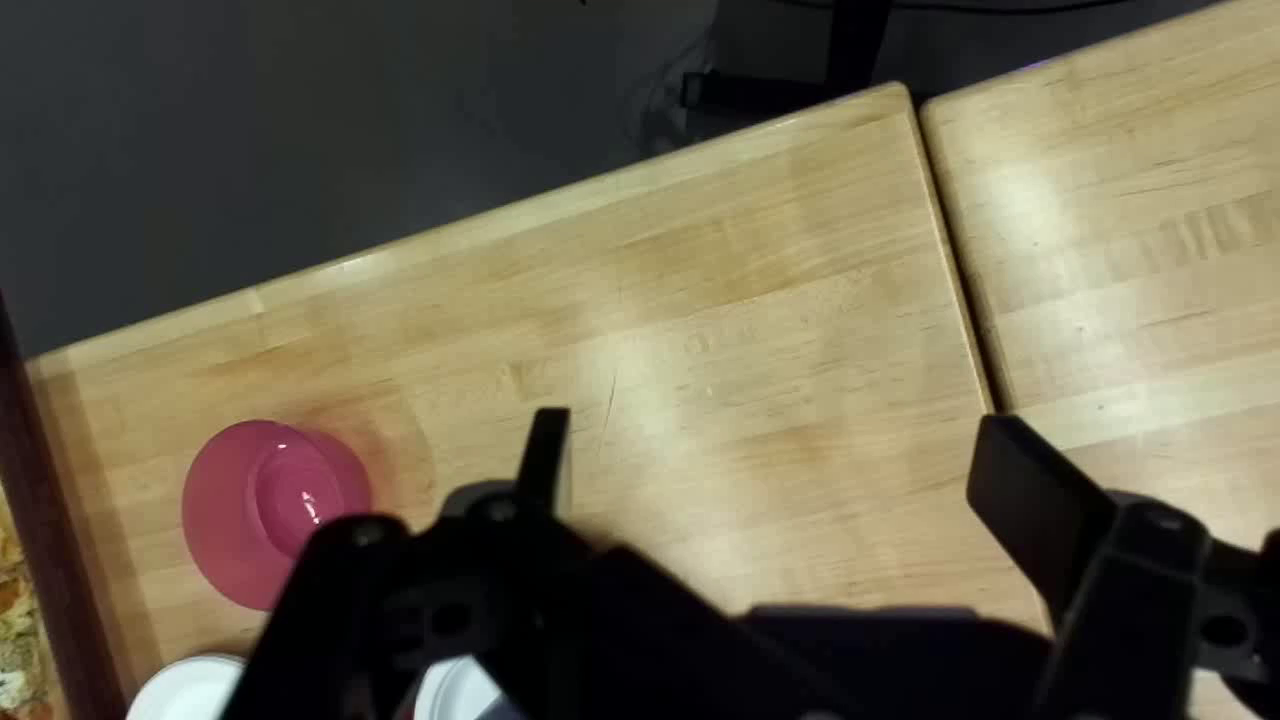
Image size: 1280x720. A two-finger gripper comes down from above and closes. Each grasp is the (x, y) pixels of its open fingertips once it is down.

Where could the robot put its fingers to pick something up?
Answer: [[206, 436], [265, 500]]

